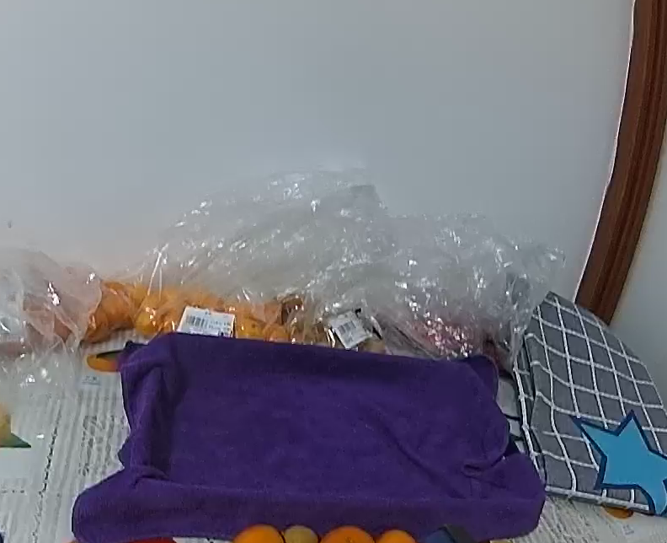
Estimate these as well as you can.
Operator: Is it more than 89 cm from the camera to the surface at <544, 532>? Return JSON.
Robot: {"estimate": false}
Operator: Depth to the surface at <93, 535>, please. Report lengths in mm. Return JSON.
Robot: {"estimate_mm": 280}
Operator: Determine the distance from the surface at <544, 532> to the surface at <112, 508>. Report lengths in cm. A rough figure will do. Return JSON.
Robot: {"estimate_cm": 36}
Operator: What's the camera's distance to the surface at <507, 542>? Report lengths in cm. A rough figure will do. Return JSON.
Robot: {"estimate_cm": 35}
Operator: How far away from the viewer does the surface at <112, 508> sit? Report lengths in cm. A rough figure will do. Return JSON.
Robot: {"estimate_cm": 29}
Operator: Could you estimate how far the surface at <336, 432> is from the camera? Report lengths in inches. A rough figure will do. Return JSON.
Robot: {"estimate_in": 18}
